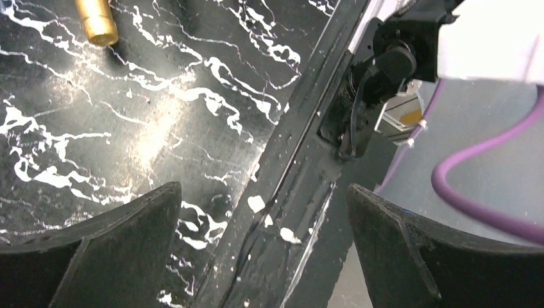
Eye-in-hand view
How much farther than the surface at (99,107) is the surface at (428,113) from the camera?
roughly 0.109 meters
What distance separates the surface at (364,172) from the camera?
roughly 0.372 meters
Estimate the camera's range to the desk @ (97,128).
roughly 0.291 meters
From this vantage point, how far off is the surface at (324,262)?
roughly 0.344 meters
Please give distance of the surface at (324,262) from the desk @ (97,128).
roughly 0.303 meters
For this image, determine the depth of the surface at (33,70).
roughly 0.280 meters
Tell me how far into the scene the surface at (139,107) sits, measured from the camera.
roughly 0.304 meters
